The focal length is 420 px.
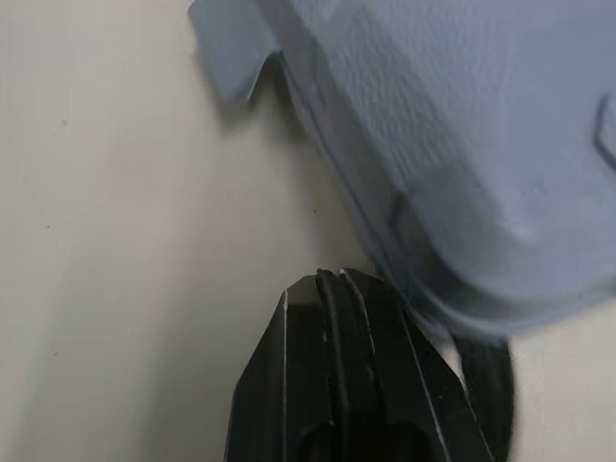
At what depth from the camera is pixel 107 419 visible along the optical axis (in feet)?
0.285

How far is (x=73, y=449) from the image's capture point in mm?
85

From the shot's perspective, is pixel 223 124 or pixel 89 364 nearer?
pixel 89 364

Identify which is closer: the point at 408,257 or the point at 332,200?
the point at 408,257

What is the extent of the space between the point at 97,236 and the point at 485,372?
0.313ft

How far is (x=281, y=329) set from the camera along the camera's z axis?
68 mm

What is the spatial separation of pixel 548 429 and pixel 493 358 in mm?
19

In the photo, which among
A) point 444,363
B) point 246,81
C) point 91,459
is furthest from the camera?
point 246,81

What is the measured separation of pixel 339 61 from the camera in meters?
0.072

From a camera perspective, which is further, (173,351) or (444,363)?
(173,351)

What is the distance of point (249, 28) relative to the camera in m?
0.112

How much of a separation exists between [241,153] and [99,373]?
2.47 inches

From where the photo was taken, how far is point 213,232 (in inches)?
4.09

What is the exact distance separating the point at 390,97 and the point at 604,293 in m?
0.055

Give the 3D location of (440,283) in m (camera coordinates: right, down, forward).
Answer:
(0.021, 0.009, 0.067)

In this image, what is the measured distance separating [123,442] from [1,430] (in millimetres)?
30

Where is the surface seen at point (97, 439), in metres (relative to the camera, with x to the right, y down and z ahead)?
(-0.044, 0.044, 0.085)

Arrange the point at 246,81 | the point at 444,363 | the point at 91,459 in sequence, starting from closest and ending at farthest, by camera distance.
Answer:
the point at 444,363 → the point at 91,459 → the point at 246,81

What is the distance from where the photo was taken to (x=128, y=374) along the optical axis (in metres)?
0.091

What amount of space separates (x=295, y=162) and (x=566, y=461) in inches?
3.39

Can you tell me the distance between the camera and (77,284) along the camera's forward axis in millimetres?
101

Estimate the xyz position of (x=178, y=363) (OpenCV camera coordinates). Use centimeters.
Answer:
(-2.9, 3.0, 9.2)

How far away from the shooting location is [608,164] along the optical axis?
0.063m
